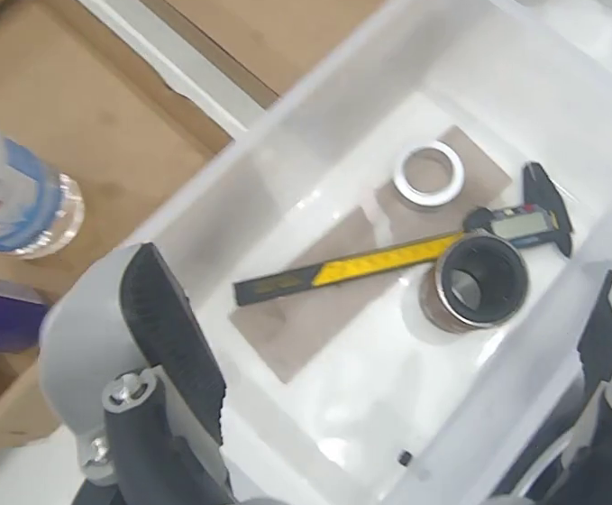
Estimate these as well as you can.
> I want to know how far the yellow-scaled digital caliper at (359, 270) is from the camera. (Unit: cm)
28.7cm
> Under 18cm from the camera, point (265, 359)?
No
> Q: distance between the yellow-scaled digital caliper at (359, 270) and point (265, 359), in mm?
84mm
